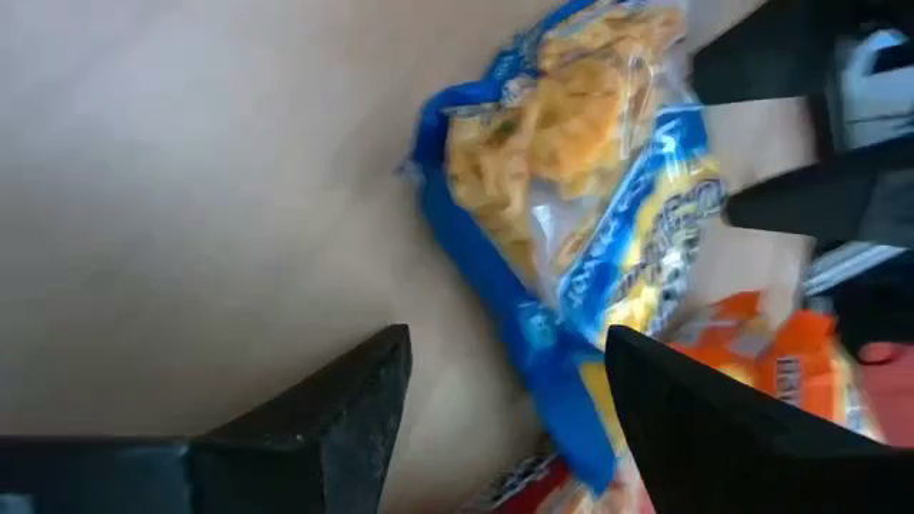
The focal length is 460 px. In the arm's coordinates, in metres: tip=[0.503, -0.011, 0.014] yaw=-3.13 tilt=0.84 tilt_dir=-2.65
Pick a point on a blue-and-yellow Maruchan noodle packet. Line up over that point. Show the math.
Blue-and-yellow Maruchan noodle packet: pixel (573, 244)
Going straight down, the gripper lands at: (502, 342)
Error right in the image ~ 0.010 m
Error up in the image ~ 0.024 m
Image right, in the arm's axes = (cos(yaw), sin(yaw)) = (cos(-3.13), sin(-3.13)) = (-1.000, -0.012)
Image up, in the arm's axes = (-sin(yaw), cos(yaw)) = (0.012, -1.000)
Move = error right * image right + error up * image up = 0.010 * (-1.000, -0.012) + 0.024 * (0.012, -1.000) = (-0.010, -0.024) m
New position = tip + move = (0.503, -0.011) + (-0.010, -0.024) = (0.493, -0.035) m
Distance to move = sqrt((-0.010)**2 + (-0.024)**2) = 0.026 m
Lined up to begin with (within 0.02 m)? 0.026 >= 0.02, so no
